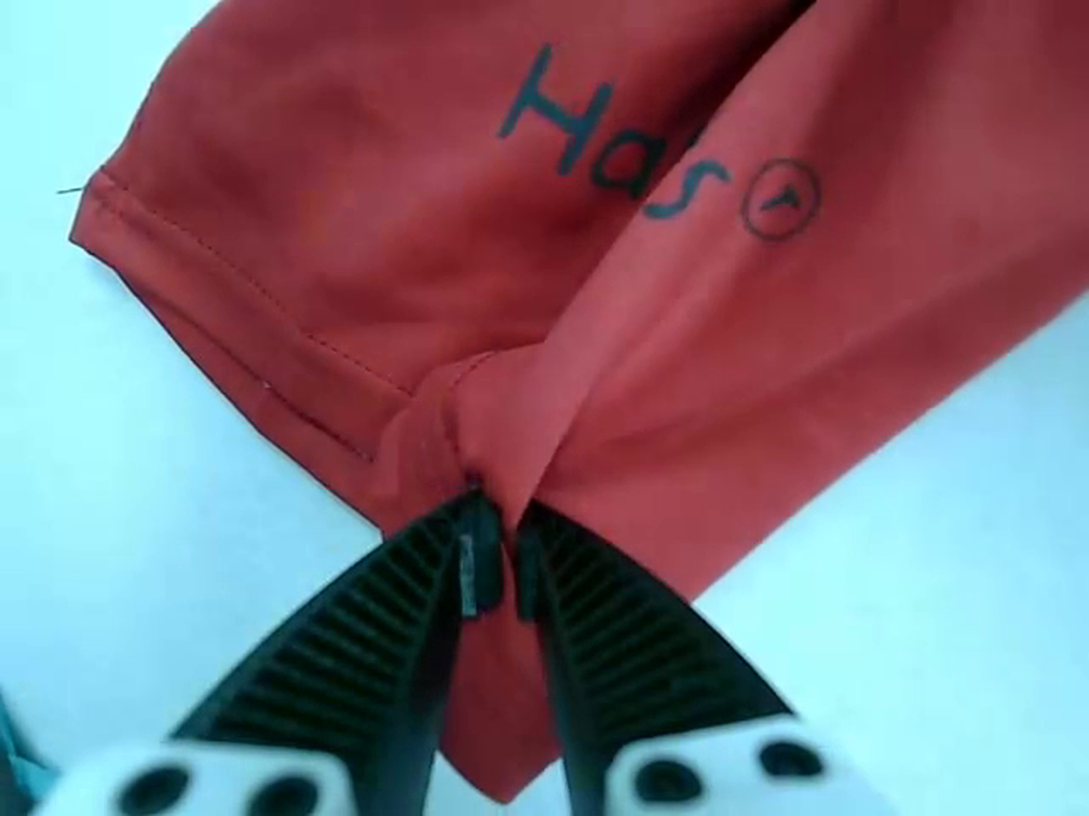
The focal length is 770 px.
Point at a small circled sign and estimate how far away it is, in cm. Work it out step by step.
Location: (783, 199)
Endpoints: (759, 235), (802, 164)
Size in pixels = sqrt((802 - 759)^2 + (235 - 164)^2) = 83 px
Physical size: about 1.4 cm
Depth = focal length * physical size / size in pixels = 770 * 1.4 / 83 = 13.0 cm
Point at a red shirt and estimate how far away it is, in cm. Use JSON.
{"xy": [305, 220], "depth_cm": 16.7}
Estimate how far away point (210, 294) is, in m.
0.181
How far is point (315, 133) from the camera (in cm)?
16.1
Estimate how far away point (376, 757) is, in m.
0.079
